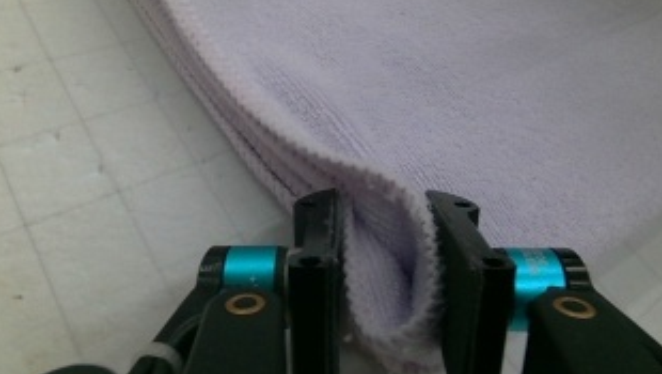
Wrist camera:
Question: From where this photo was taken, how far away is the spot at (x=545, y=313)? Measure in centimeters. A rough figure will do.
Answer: 7 cm

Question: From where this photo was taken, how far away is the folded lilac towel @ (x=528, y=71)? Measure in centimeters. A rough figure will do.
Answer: 17 cm

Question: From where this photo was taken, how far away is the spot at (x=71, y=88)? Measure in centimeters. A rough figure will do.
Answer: 12 cm

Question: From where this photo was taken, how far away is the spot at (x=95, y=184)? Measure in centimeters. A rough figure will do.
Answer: 11 cm

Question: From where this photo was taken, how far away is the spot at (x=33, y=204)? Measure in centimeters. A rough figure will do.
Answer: 10 cm

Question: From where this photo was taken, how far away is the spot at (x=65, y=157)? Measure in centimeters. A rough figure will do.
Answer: 11 cm

